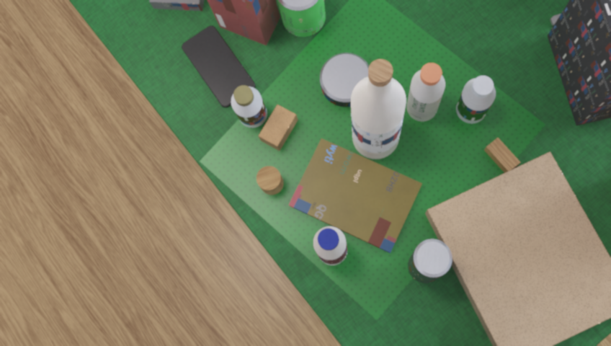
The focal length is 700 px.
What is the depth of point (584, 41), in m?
1.021
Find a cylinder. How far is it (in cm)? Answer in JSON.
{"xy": [269, 180], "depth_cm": 110.7}
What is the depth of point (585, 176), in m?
1.112
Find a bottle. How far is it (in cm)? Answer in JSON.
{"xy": [426, 92], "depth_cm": 103.2}
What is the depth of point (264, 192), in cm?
114.2
